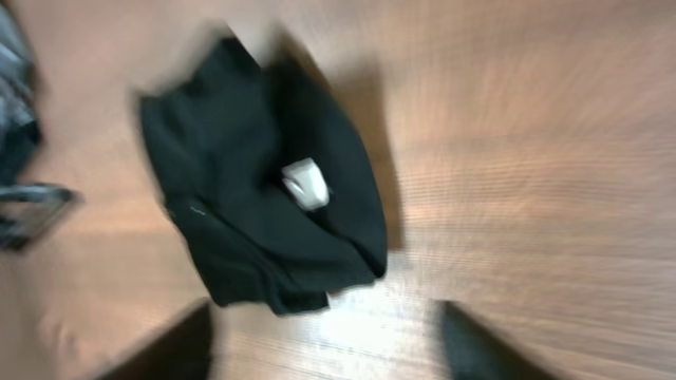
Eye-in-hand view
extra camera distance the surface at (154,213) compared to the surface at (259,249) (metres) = 0.145
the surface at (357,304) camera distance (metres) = 0.298
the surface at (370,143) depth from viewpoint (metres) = 0.256
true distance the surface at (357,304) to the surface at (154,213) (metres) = 0.279
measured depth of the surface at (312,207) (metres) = 0.268
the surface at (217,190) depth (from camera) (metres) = 0.265
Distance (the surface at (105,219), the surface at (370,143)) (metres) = 0.428
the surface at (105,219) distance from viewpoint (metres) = 0.484
